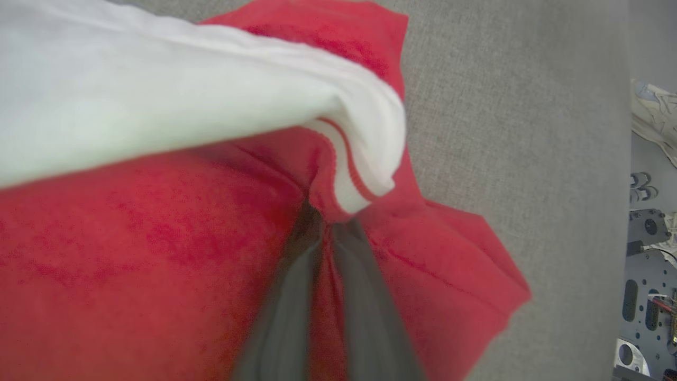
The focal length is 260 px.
What distance separates point [423, 91] from the camera? (in centimetres) -> 13.9
Please report the distance between the lens and point [458, 118]. (in centimetres) -> 13.9
How far is point [472, 44] from where the picture was taken? (in centimetres) -> 15.5
